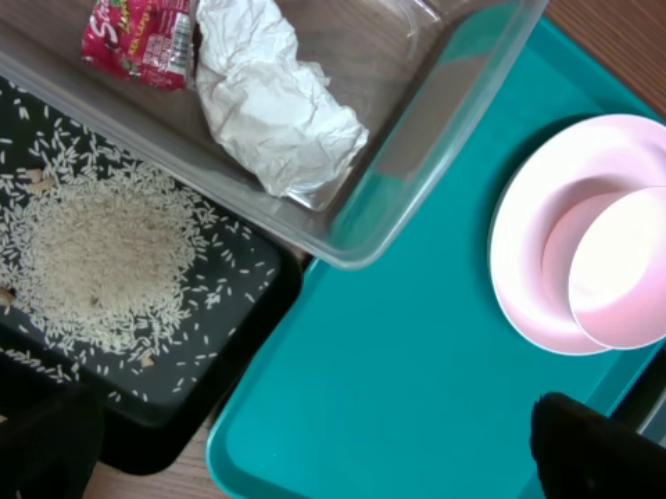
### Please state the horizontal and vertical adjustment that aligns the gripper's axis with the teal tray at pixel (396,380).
Right 6.1 cm and down 17.8 cm

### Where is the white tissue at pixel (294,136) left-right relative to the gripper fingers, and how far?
Left 1.4 cm

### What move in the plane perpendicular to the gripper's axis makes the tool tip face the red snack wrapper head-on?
Left 10.4 cm and up 7.0 cm

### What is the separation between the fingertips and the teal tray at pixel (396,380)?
27.9 cm

